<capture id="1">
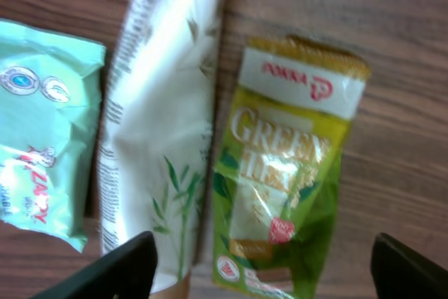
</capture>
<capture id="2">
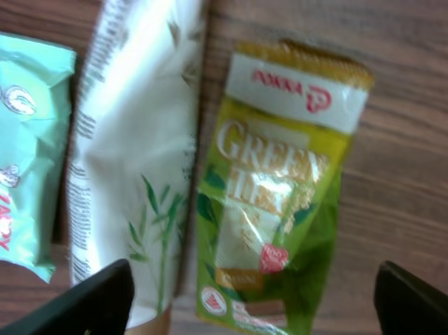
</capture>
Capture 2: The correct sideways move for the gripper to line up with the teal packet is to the left.
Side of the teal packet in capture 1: left.
